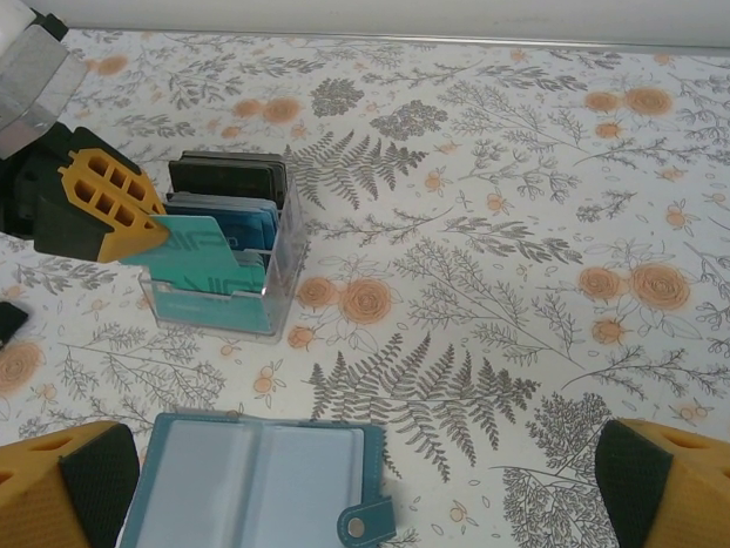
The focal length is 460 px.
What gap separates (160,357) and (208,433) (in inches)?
3.31

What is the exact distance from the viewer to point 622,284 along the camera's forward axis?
1.118ft

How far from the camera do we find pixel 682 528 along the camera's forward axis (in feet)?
0.233

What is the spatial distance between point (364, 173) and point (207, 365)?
218 mm

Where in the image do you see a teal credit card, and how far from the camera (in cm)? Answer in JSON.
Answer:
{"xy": [198, 256], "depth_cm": 31.6}

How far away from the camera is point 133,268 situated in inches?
16.10

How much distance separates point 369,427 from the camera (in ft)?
1.009

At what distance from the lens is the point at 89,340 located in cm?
37.5

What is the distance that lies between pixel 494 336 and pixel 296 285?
0.523ft

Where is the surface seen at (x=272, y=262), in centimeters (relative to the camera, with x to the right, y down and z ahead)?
(-6.6, -0.8, 33.3)

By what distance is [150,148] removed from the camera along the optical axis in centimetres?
49.0

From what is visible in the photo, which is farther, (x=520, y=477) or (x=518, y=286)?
(x=518, y=286)

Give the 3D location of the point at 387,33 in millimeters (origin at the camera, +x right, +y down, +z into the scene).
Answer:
(29, -308, 591)

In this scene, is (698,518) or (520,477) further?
(520,477)

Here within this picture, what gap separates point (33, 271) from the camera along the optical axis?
422 millimetres

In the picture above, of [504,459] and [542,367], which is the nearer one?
[504,459]

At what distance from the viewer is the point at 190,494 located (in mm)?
294

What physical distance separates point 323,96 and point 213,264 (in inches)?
10.16
